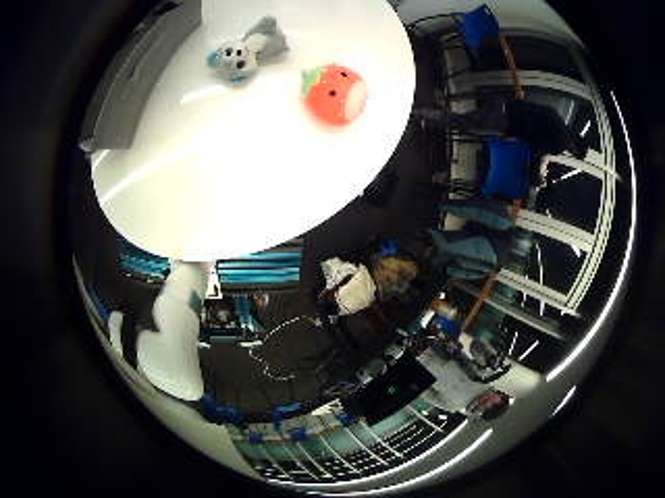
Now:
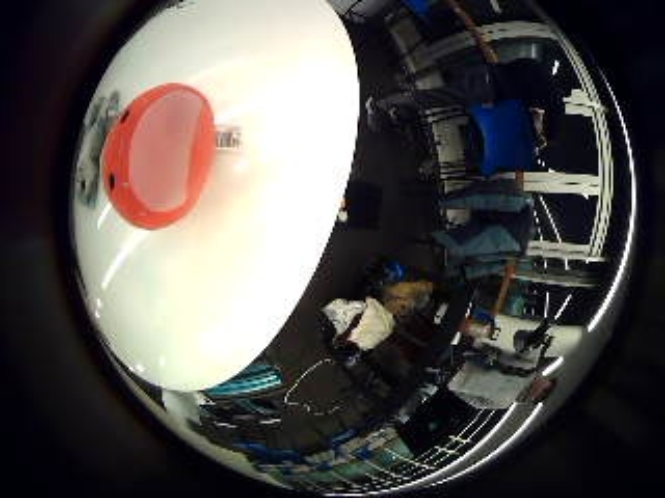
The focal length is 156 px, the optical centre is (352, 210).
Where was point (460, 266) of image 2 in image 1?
[443, 266]
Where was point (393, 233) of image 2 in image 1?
[395, 222]
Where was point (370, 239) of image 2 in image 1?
[375, 219]
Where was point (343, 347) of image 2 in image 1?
[327, 302]
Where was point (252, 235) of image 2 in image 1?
[351, 151]
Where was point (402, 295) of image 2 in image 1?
[390, 267]
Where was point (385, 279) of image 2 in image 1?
[379, 253]
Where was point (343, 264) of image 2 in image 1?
[348, 231]
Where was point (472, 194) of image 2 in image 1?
[469, 205]
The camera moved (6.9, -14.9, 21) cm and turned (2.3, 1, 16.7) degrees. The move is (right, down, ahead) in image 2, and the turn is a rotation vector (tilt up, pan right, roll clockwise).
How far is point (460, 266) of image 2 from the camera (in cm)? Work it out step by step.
Match in image 1: (443, 266)
Lens distortion: too large to triangulate
Depth ~ 102.3 cm
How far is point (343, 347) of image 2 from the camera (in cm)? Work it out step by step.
Match in image 1: (327, 302)
Lens distortion: too large to triangulate
Depth ~ 86.1 cm
